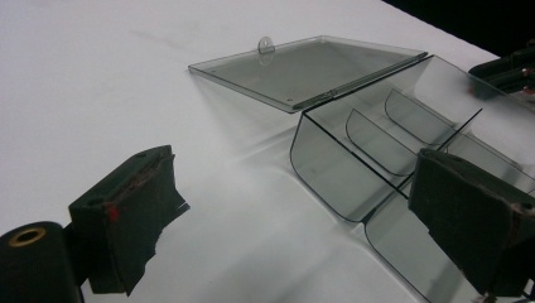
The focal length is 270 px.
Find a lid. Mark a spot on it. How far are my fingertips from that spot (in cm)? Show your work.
Where the fingertips would meet: pixel (290, 169), depth: about 11.4 cm
Lid: pixel (307, 62), depth: about 27.9 cm
Ahead = object depth - fingertip depth = 27.9 - 11.4 = 16.5 cm
Right of the fingertips: about 3.1 cm
Down from the fingertips: about -9.8 cm
Distance = sqrt(ahead^2 + right^2 + down^2) = sqrt(16.5^2 + 3.1^2 + (-9.8)^2) = 19.4 cm
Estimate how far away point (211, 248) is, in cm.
13.7
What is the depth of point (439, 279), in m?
0.146
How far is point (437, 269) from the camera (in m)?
0.150
